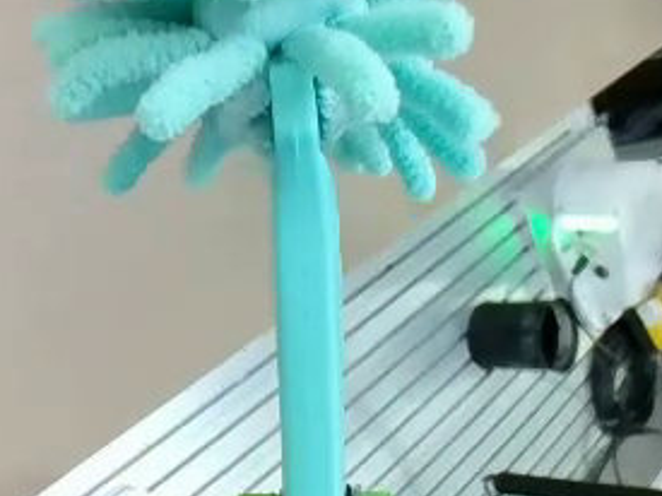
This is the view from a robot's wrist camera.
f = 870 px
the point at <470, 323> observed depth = 97.6 centimetres
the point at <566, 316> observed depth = 94.4 centimetres
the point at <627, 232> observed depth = 102.9 centimetres
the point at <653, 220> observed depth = 100.4 centimetres
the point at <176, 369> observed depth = 55.9 centimetres
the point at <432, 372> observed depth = 93.1 centimetres
